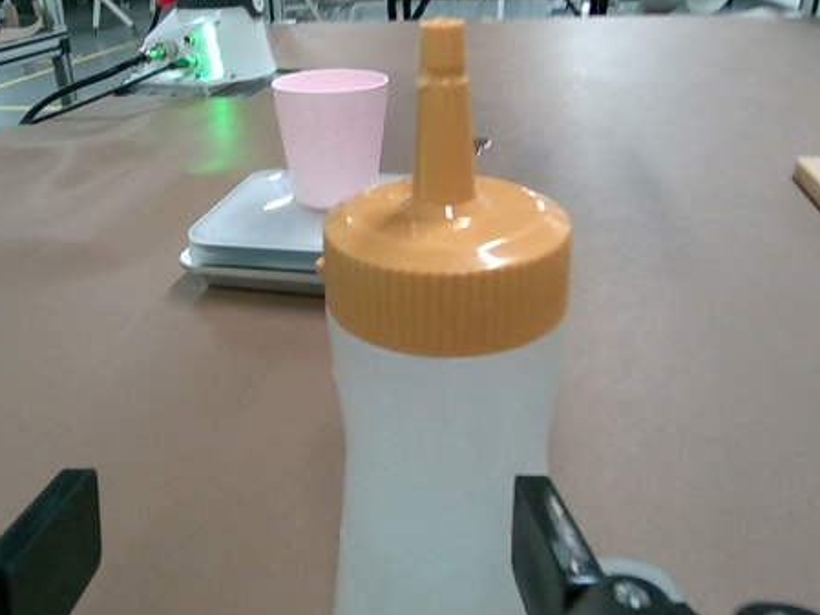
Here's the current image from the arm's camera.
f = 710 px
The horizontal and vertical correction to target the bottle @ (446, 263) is 1 inch right and 2 inches up.
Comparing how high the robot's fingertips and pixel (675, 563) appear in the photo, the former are higher.
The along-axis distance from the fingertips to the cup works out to 11 inches.
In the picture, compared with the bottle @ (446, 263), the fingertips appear lower.
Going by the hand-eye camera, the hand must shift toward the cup up.
